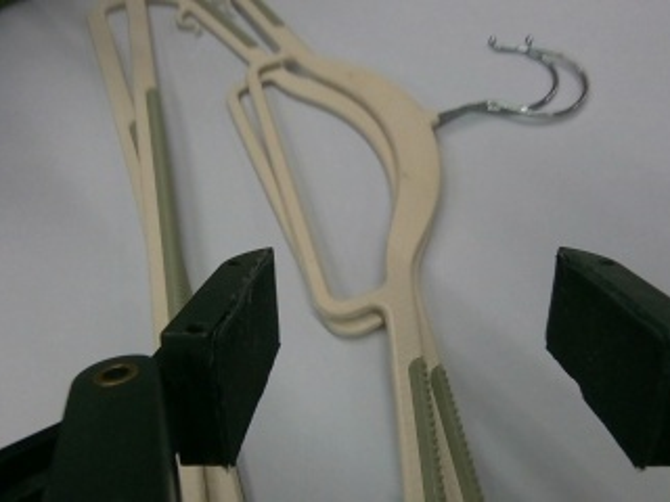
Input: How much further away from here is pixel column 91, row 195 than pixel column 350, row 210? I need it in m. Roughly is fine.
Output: 0.03 meters
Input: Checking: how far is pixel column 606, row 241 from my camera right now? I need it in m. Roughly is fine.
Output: 0.16 meters
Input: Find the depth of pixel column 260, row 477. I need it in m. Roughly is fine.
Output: 0.14 meters
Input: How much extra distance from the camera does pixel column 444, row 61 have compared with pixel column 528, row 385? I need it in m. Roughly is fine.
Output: 0.09 meters
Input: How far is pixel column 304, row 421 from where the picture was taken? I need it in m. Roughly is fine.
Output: 0.15 meters
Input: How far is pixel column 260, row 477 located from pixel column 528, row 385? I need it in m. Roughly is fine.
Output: 0.09 meters
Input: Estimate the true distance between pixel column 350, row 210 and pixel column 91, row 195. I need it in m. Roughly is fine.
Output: 0.12 meters
